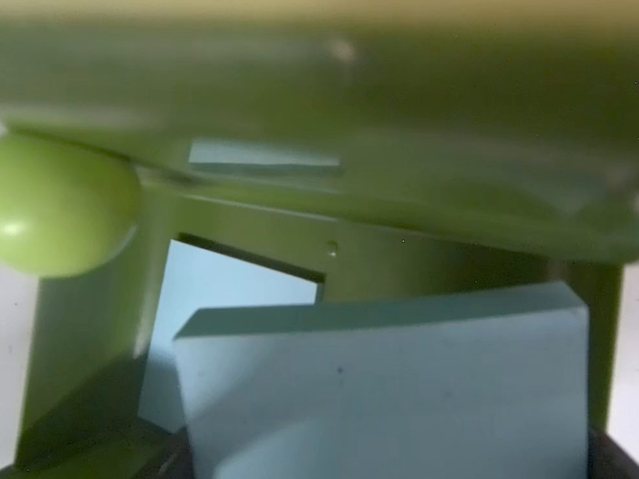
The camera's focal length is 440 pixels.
(1) I want to know how far the light blue sticky note at pixel 207,280 is from the camera.
Options: 28.0 cm | 13.1 cm | 19.1 cm | 40.9 cm
Solution: 19.1 cm
(2) need to line the fingers up with the light blue sticky note at pixel 207,280, which way, left or right?
Options: left | right
Solution: left
